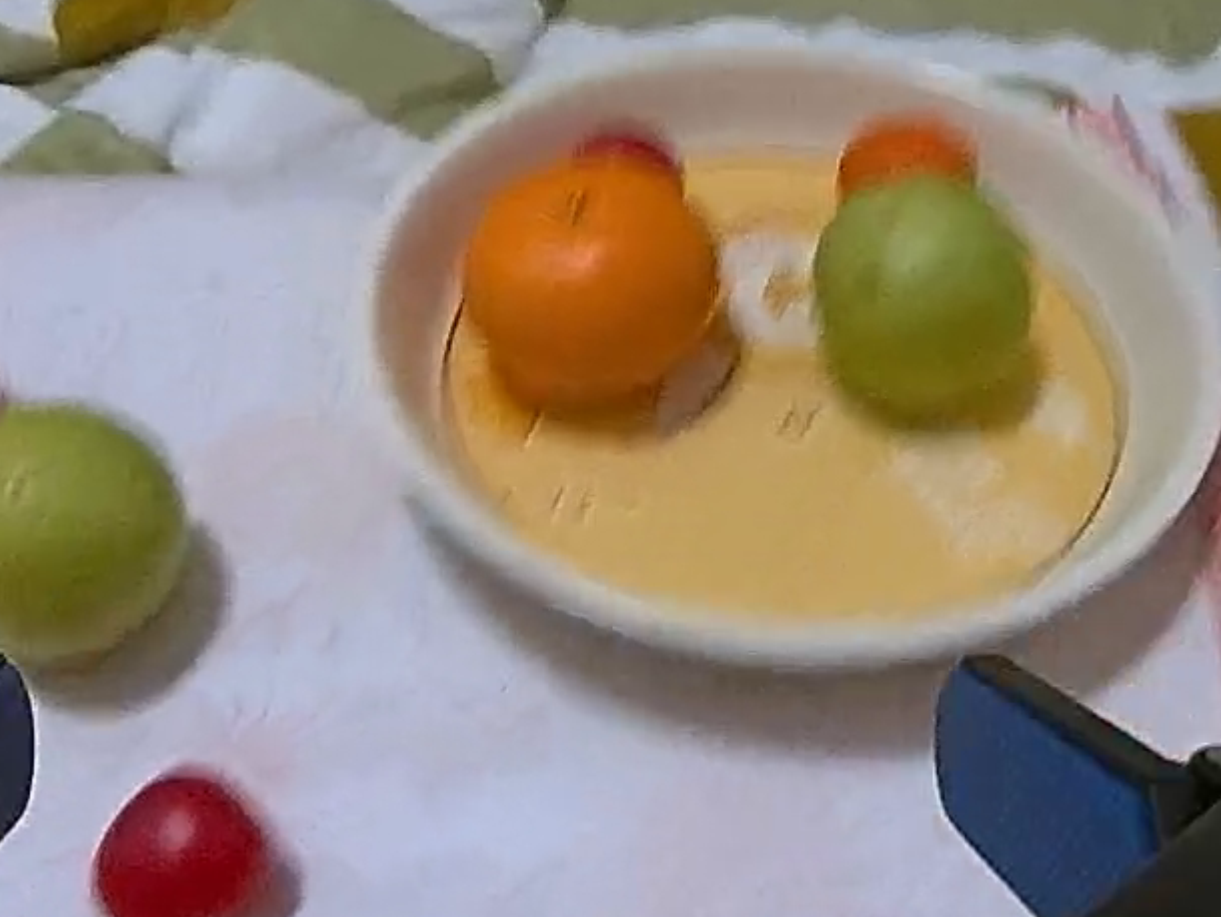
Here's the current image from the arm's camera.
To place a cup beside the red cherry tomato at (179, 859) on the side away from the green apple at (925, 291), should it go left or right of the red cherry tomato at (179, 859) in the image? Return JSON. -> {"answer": "left"}
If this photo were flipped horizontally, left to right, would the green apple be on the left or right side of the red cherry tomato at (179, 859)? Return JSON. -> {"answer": "left"}
